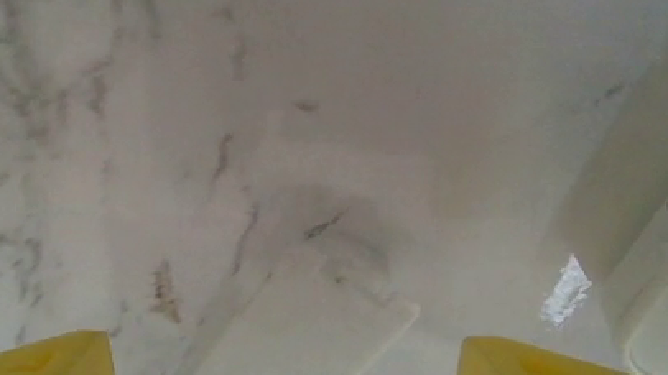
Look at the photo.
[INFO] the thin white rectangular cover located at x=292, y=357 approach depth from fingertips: 0.023 meters
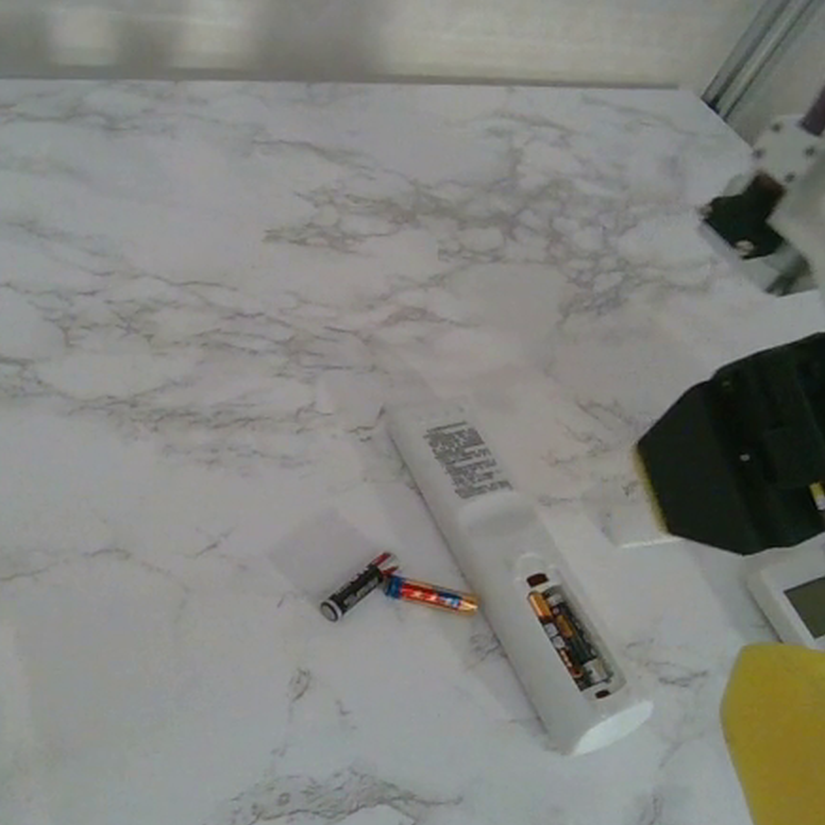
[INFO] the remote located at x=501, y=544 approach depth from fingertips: 0.211 meters
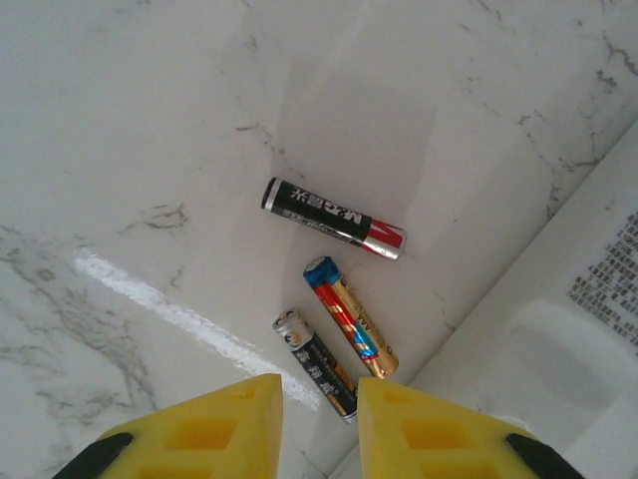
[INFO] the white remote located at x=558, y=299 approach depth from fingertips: 0.021 meters
